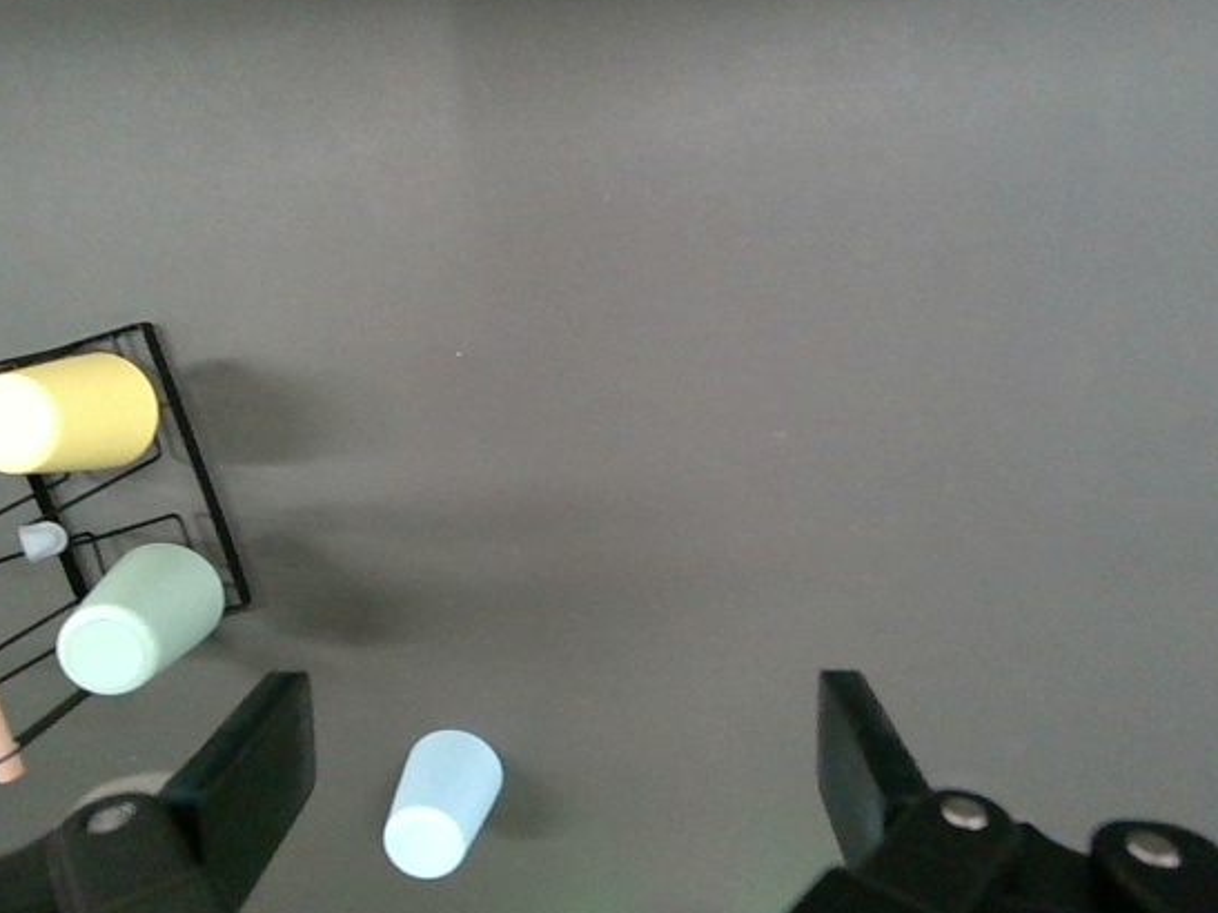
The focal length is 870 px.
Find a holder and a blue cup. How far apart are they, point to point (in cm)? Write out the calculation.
Holder: pixel (192, 457), depth ≈ 63.1 cm
Blue cup: pixel (444, 802), depth ≈ 59.2 cm
Offset across the image ≈ 30.4 cm
Depth offset = 63.1 − 59.2 = 3.9 cm
Distance = √(offset across the image² + depth offset²) = √(30.4² + 3.9²) = 30.6 cm
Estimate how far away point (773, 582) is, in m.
0.62
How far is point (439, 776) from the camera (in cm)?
61.8
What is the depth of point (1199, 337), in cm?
56.2
